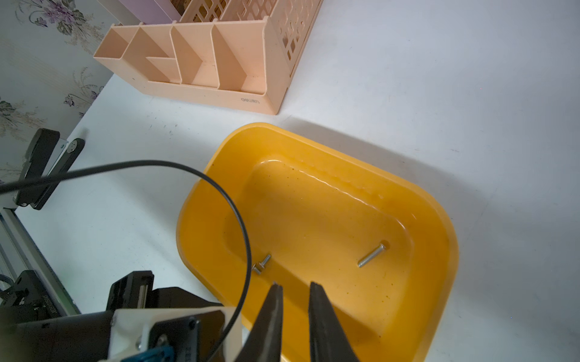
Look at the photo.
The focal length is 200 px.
I need to move sideways to line up with the long screw at <372, 255>, and the move is 8.4 cm to the right.
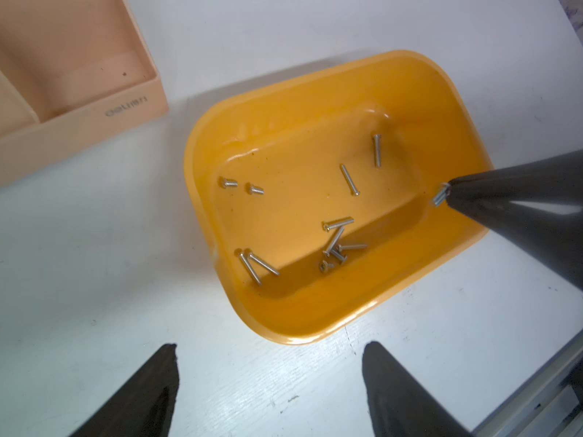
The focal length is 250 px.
I need to move sideways to line up with the shallow yellow-orange plastic storage box at <306, 94>, and the move is 2.7 cm to the right.
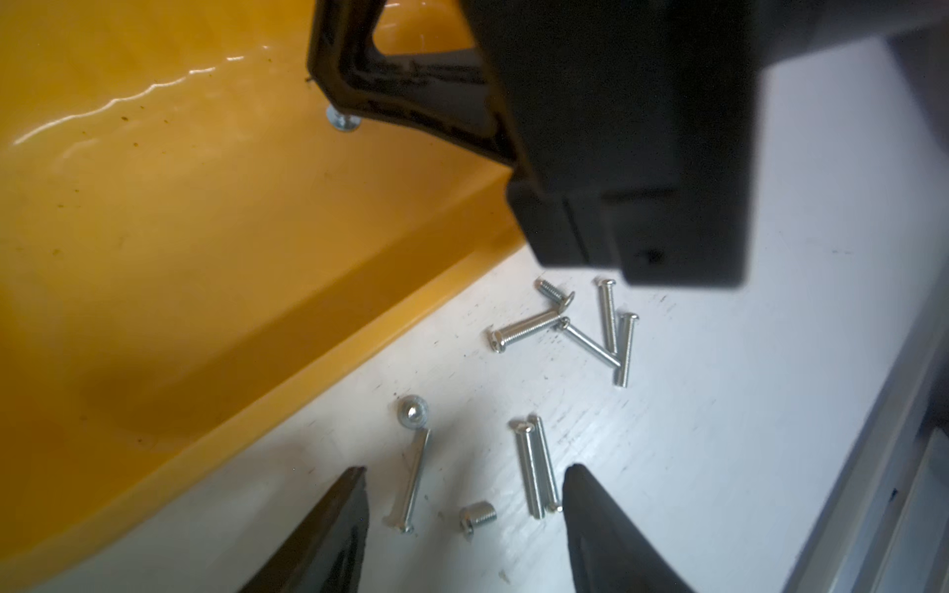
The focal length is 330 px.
I need to move sideways to line up with the yellow-orange storage box at <153, 231>, and the move is 12.1 cm to the left.
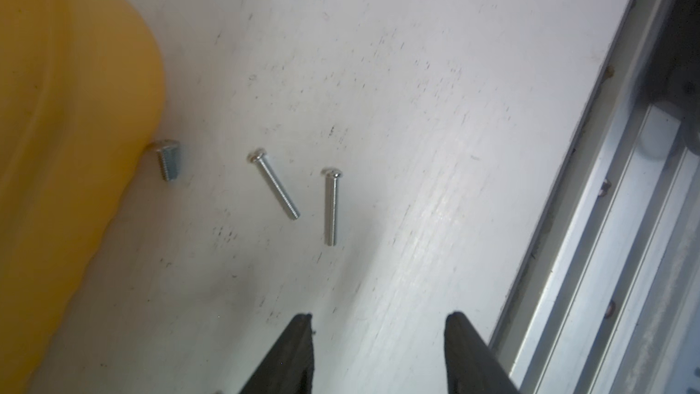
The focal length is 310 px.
I need to move sideways to line up with the short bolt at <169, 161>, and the move is 9.0 cm to the left.
